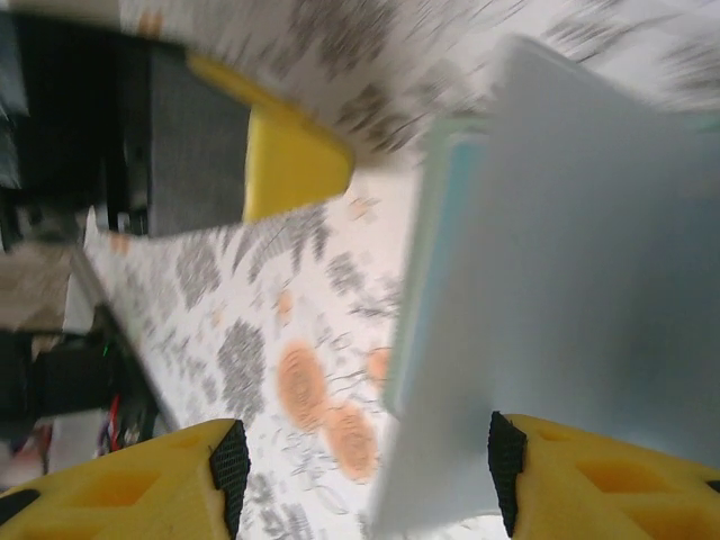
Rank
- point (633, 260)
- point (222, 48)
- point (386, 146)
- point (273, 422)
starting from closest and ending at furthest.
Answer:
point (633, 260)
point (386, 146)
point (273, 422)
point (222, 48)

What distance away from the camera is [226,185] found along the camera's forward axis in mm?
137

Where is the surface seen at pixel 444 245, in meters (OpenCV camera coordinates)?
(0.028, -0.008, 0.149)

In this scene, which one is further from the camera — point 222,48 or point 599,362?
point 222,48

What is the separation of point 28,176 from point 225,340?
168 millimetres

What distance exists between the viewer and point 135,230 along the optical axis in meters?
0.149

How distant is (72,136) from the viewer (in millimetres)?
129

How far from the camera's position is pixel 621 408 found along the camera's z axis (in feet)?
0.349

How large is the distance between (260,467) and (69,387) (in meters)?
0.248

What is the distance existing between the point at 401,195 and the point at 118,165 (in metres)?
0.098

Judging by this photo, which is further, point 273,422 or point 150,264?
point 150,264

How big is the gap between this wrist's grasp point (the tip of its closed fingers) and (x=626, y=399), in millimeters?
64

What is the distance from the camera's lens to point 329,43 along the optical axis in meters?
0.201

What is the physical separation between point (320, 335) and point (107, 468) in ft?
0.434

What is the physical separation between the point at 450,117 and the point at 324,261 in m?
0.084

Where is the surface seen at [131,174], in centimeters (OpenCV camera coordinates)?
(-7.7, -3.1, 14.5)

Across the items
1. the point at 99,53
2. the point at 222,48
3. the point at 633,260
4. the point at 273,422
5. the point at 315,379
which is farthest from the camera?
the point at 222,48

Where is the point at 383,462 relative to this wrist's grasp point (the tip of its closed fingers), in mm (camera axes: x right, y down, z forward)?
(6, 37, 71)

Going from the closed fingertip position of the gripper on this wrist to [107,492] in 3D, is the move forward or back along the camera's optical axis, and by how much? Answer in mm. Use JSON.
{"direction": "back", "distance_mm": 25}

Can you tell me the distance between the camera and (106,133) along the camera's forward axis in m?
0.139

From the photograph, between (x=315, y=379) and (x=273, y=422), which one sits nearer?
(x=315, y=379)

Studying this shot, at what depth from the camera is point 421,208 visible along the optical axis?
158mm

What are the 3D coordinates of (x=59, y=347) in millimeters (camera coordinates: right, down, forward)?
(-278, 71, 397)

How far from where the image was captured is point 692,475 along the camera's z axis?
6.4cm

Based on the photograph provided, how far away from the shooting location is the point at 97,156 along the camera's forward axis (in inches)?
5.55

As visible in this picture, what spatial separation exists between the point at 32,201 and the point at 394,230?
4.63 inches

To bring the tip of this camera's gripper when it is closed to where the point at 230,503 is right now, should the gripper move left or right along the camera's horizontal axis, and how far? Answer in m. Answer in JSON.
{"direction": "left", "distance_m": 0.027}
